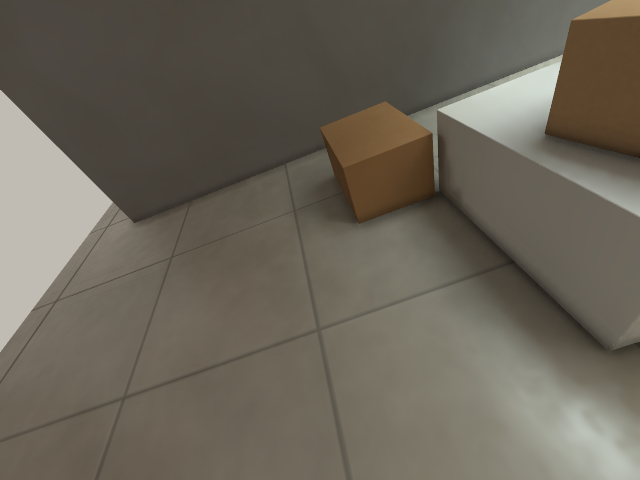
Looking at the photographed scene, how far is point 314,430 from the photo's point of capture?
43.9 cm

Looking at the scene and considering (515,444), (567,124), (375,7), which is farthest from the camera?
(375,7)

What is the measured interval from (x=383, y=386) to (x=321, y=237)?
0.41 m

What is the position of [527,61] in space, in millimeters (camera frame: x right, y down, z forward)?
(832, -716, 1103)

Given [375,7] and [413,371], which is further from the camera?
[375,7]

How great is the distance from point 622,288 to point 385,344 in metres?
0.33

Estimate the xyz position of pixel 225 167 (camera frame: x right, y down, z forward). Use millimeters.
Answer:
(-395, -303, 1151)

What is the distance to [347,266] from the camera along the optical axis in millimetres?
664

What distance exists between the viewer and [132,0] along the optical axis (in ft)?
2.61

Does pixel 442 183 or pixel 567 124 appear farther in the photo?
pixel 442 183

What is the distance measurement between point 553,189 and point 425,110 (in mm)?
889

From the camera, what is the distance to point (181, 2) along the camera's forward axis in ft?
2.68

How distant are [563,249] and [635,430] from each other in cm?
23.1

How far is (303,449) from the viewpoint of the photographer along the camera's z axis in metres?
0.43

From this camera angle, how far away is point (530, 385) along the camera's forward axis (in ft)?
1.30

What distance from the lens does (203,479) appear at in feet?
1.44

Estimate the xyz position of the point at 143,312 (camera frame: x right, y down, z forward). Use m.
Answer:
(-0.498, 0.205, 0.776)

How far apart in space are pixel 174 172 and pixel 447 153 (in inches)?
40.09

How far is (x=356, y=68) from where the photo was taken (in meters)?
1.01

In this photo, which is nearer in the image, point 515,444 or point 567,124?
point 515,444

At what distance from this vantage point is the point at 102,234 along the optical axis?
1.26 m

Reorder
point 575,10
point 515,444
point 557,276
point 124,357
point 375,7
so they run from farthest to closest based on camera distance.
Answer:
point 575,10 > point 375,7 > point 124,357 > point 557,276 > point 515,444

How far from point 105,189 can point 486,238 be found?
135.4 cm
